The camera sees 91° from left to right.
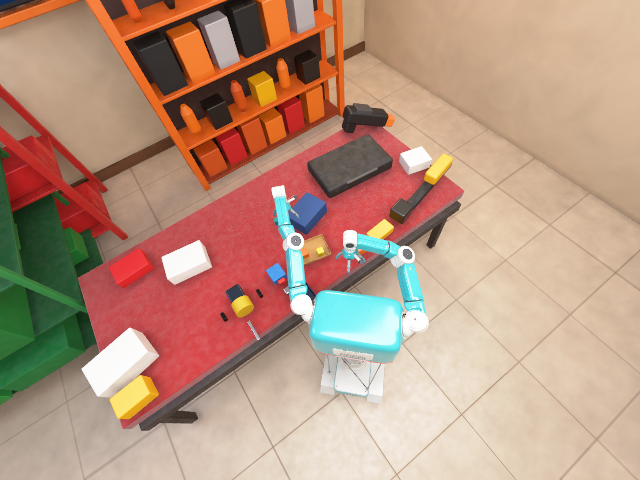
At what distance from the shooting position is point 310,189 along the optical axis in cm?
232.7

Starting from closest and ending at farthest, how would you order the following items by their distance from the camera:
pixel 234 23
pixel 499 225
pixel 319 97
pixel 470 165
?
pixel 234 23 < pixel 499 225 < pixel 470 165 < pixel 319 97

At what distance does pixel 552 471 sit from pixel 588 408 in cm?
50.6

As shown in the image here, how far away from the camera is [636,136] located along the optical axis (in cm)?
250.4

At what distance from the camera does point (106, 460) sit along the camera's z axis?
225.4 centimetres

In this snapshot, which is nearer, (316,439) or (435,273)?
(316,439)

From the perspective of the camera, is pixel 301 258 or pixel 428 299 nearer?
pixel 301 258

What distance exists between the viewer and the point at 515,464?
2.04 meters

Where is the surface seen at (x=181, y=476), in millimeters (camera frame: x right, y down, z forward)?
(-954, 1629, 2167)

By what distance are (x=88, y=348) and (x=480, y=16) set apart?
4.66m

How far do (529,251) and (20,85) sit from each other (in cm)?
469.2

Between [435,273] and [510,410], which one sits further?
[435,273]

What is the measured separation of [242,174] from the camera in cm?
355.9

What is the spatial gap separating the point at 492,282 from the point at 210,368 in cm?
229.6

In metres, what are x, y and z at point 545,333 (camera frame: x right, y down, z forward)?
(1.741, 0.722, 2.428)

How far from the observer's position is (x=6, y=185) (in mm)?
2181

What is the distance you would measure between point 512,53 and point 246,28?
2.43 meters

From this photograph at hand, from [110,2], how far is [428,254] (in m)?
3.12

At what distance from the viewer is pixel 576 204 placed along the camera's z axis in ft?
9.79

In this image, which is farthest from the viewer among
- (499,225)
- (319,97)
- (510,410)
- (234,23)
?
(319,97)

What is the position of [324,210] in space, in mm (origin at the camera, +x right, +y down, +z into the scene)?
(31, -202, 2157)

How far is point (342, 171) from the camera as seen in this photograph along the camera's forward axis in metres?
2.26

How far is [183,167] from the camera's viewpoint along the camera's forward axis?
3699 millimetres
